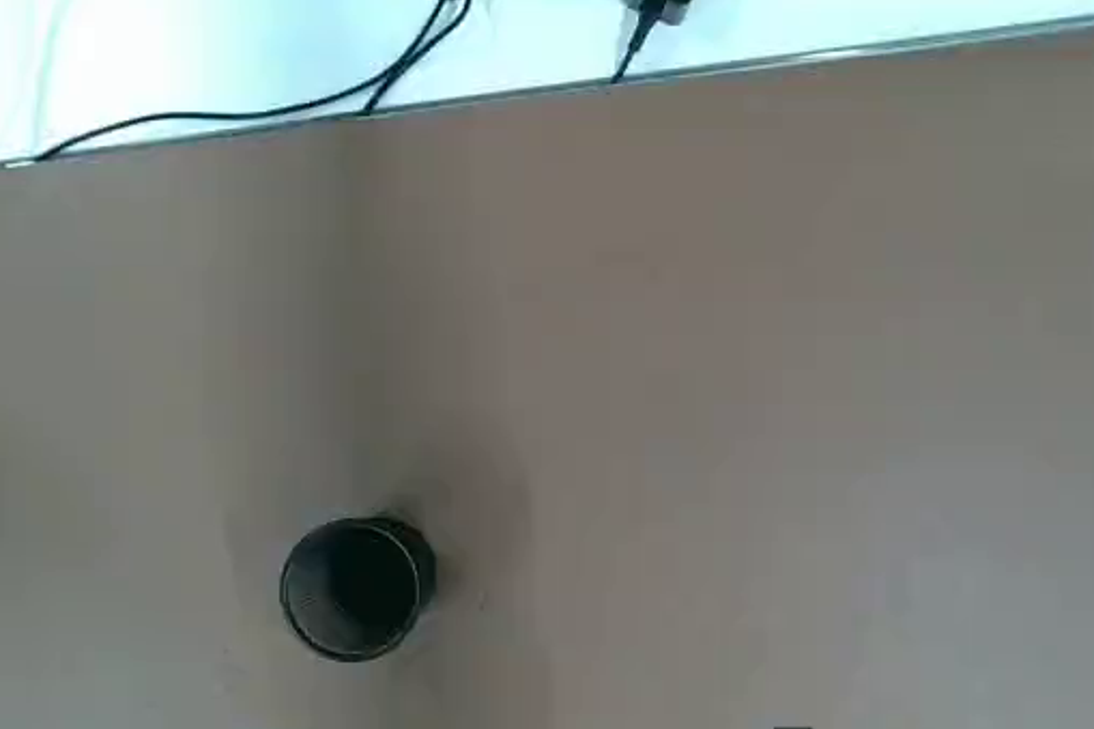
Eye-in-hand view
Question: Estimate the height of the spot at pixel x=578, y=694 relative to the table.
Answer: 0mm

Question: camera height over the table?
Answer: 626mm

